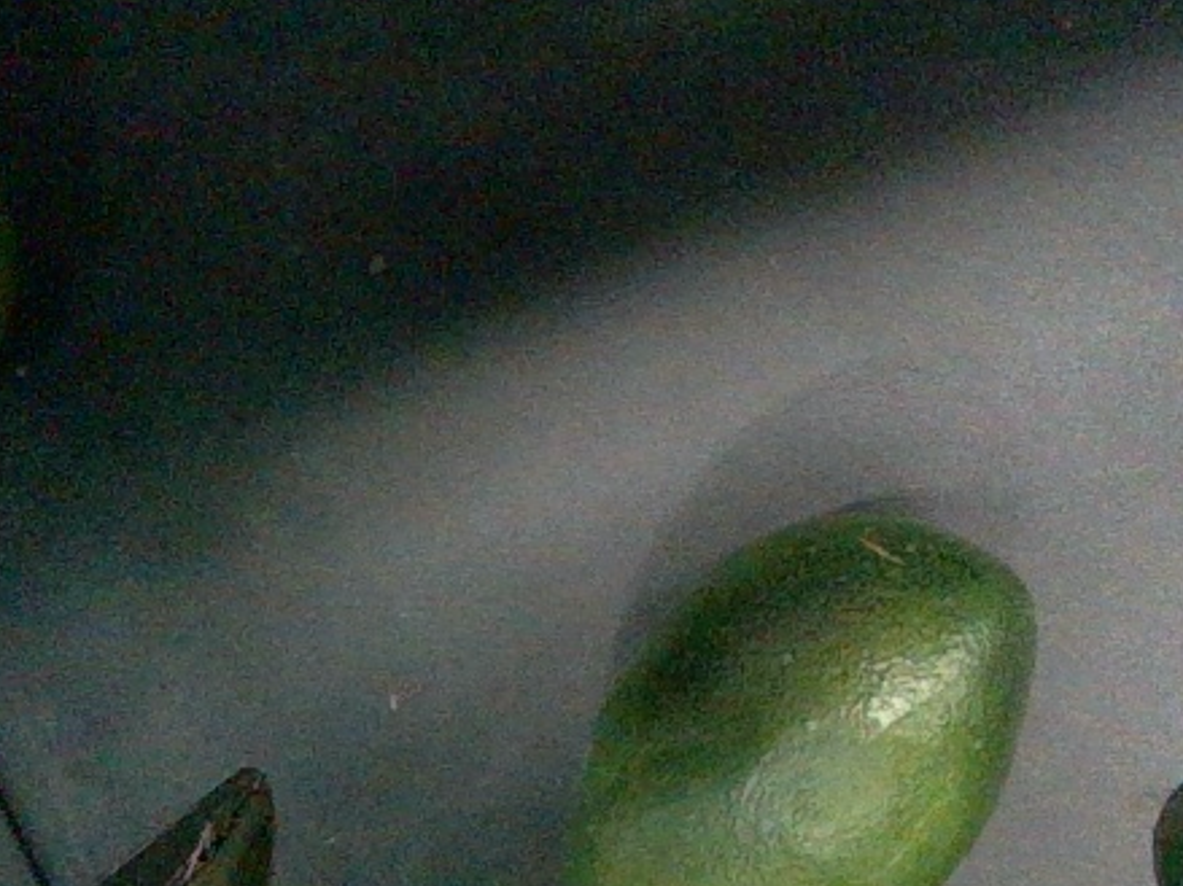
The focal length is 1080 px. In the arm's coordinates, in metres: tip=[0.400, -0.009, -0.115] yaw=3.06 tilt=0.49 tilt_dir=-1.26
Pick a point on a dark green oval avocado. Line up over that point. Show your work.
Dark green oval avocado: pixel (801, 766)
Spot straight below the gripper: (743, 734)
Gap right in the image ≈ 0.007 m
Gap up in the image ≈ -0.002 m
Image right, in the arm's axes = (cos(yaw), sin(yaw)) = (cos(3.06), sin(3.06)) = (-0.997, 0.082)
Image up, in the arm's axes = (-sin(yaw), cos(yaw)) = (-0.082, -0.997)
Move = gap right × image right + gap up × image up = 0.007 × (-0.997, 0.082) + (-0.002) × (-0.082, -0.997) = (-0.007, 0.003) m
Goal = tip + move = (0.400, -0.009) + (-0.007, 0.003) = (0.393, -0.006) m
Distance to move = √((-0.007)² + 0.003²) = 0.008 m
Lined up already (within 0.02 m)? 0.008 < 0.02, so yes
